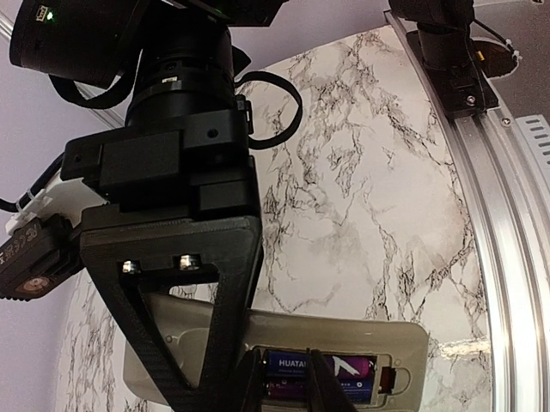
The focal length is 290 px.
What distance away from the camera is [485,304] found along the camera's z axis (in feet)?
0.609

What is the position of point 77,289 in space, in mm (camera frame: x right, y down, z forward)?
(-431, 165, 500)

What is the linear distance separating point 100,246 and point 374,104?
0.348 meters

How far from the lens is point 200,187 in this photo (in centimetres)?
8.8

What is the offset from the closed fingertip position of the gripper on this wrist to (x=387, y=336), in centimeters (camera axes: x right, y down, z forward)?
(4.2, -0.3, 1.2)

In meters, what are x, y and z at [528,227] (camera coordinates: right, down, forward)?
(0.217, 0.014, 0.189)

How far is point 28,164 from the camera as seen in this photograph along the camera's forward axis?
0.482 m

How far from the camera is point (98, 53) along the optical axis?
9.7 centimetres

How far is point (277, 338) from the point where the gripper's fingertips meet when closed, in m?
0.012

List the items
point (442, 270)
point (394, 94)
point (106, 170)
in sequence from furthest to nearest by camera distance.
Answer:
point (394, 94) > point (442, 270) > point (106, 170)

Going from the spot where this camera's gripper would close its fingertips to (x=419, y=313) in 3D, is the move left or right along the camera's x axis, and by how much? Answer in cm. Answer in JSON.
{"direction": "right", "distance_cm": 11.4}

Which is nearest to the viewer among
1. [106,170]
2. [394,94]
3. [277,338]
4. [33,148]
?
[106,170]

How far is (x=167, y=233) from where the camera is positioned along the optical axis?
8.8cm

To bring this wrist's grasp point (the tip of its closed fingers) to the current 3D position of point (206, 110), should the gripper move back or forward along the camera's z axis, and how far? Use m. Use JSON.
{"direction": "forward", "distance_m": 0.021}

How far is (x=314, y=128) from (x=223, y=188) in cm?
30.7

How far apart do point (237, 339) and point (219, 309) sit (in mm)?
13

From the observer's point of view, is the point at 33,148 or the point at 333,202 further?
the point at 33,148

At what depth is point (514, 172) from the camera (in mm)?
216

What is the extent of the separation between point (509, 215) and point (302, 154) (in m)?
0.247

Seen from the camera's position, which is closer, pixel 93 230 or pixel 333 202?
pixel 93 230

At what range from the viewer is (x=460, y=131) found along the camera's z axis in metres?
0.264

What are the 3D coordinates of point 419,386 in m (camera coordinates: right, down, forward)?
(0.059, 0.074, 0.098)

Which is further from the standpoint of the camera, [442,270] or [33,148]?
[33,148]

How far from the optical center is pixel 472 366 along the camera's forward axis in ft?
0.554

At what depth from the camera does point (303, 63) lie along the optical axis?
0.463m

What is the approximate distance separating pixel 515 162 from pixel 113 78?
0.328 m

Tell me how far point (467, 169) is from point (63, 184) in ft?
1.029
